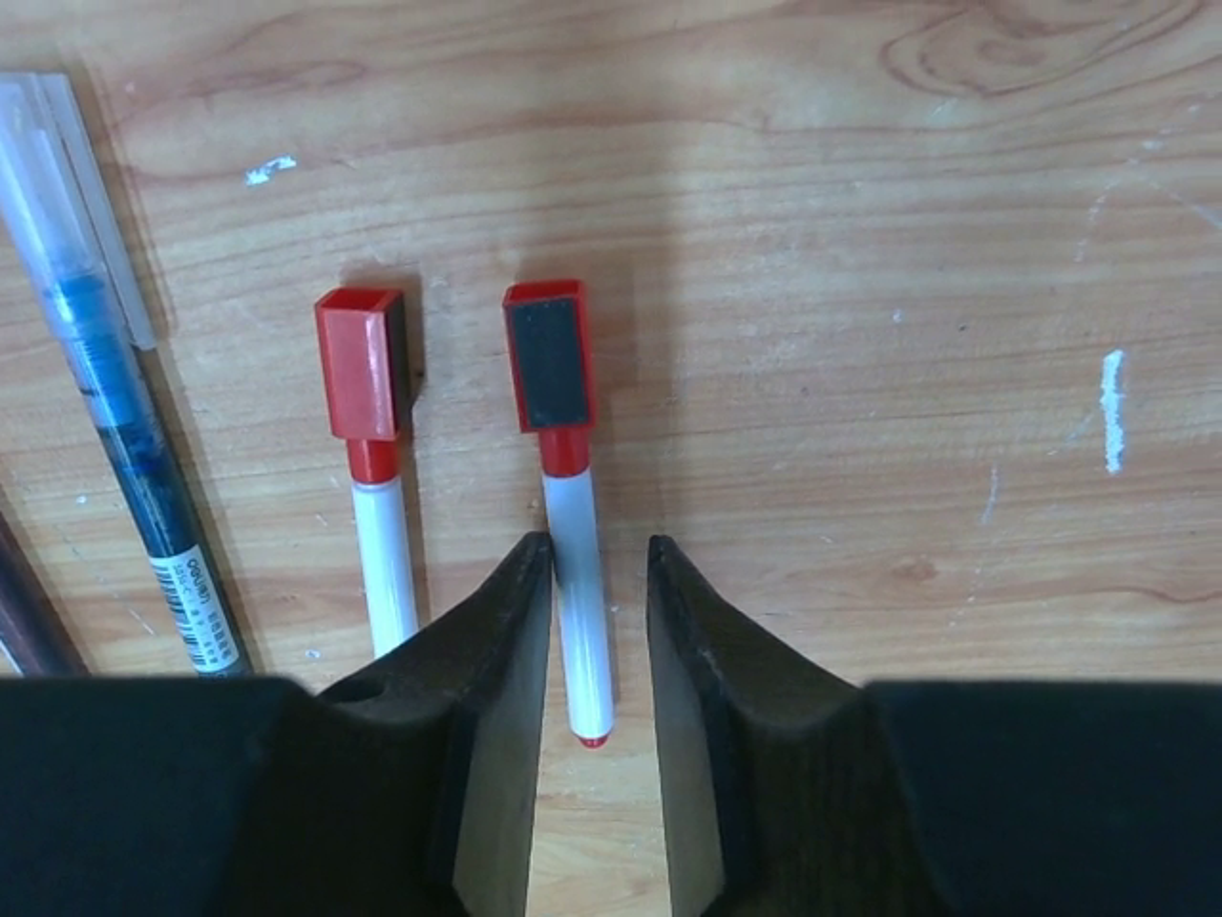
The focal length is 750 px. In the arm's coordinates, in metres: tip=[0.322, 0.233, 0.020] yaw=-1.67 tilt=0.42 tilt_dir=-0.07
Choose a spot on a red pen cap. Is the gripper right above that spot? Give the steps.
Red pen cap: pixel (363, 325)
Going straight down, the gripper lands at: (573, 551)
Gap right in the image ≈ -0.033 m
Gap up in the image ≈ 0.049 m
Image right, in the arm's axes = (cos(yaw), sin(yaw)) = (cos(-1.67), sin(-1.67)) = (-0.099, -0.995)
Image up, in the arm's axes = (-sin(yaw), cos(yaw)) = (0.995, -0.099)
Move = gap right × image right + gap up × image up = -0.033 × (-0.099, -0.995) + 0.049 × (0.995, -0.099) = (0.052, 0.028) m
Target = tip + move = (0.322, 0.233) + (0.052, 0.028) = (0.374, 0.261) m
Distance to move = √(0.052² + 0.028²) = 0.059 m
Lined up (within 0.02 m)? 0.059 ≥ 0.02, so no
